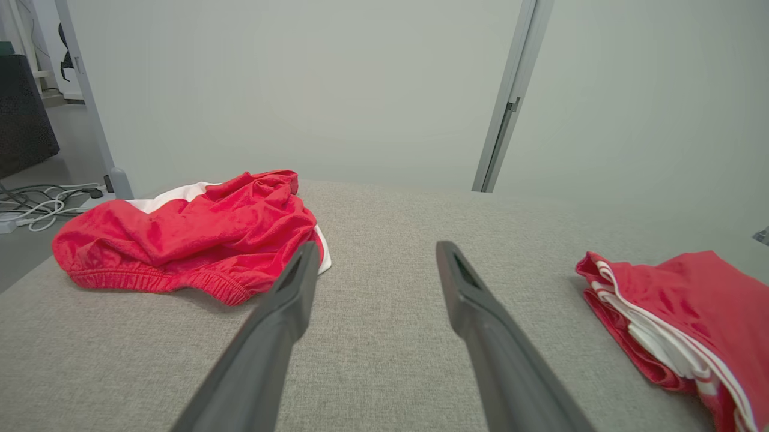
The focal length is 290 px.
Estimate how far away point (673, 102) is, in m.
0.72
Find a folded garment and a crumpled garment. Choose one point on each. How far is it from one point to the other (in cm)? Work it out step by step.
Folded garment: pixel (678, 306), depth ≈ 23.9 cm
Crumpled garment: pixel (193, 233), depth ≈ 25.5 cm
Gap across the image ≈ 42.3 cm
Depth gap = 25.5 - 23.9 = 1.6 cm
Distance = sqrt(gap across the image^2 + depth gap^2) = sqrt(42.3^2 + 1.6^2) = 42.3 cm
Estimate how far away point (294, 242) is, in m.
0.26
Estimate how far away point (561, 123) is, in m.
0.76
